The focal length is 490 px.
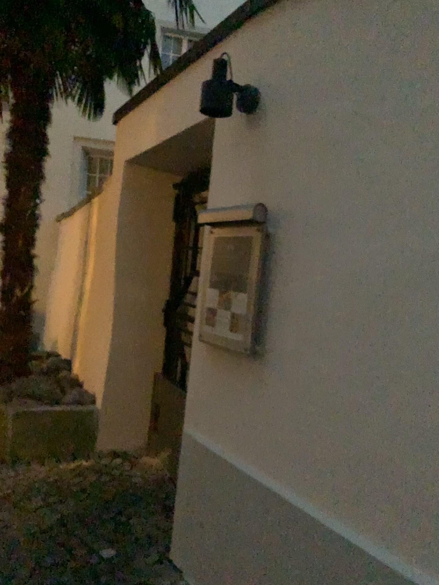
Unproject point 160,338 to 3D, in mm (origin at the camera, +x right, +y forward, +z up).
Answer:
(-439, 3670, -391)

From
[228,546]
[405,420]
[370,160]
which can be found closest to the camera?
[405,420]

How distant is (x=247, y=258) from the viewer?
1920mm

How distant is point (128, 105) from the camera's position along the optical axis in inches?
142

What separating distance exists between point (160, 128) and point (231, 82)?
1.07 m

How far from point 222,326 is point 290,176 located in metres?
0.67

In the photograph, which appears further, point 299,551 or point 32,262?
point 32,262

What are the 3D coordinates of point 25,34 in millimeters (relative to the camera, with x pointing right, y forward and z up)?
(-1487, 3762, 1936)

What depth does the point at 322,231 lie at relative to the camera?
5.49ft

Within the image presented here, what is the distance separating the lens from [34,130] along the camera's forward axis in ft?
14.2

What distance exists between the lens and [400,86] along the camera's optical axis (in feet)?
4.88

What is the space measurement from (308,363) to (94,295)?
2.96m

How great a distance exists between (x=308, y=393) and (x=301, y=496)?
0.34m

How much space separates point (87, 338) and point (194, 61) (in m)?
2.54

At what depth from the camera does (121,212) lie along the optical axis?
3.50 meters

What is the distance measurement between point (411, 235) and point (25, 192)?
3803 millimetres

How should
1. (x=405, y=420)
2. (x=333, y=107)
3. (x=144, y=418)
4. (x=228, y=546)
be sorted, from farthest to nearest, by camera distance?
(x=144, y=418) → (x=228, y=546) → (x=333, y=107) → (x=405, y=420)

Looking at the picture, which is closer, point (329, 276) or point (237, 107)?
point (329, 276)

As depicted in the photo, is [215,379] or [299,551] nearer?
[299,551]

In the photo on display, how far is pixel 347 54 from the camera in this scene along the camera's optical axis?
5.45ft

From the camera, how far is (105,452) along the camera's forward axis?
3.54 m

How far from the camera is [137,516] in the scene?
8.68ft

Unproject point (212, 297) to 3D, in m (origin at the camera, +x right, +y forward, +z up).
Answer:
(-0.03, 2.11, -0.05)
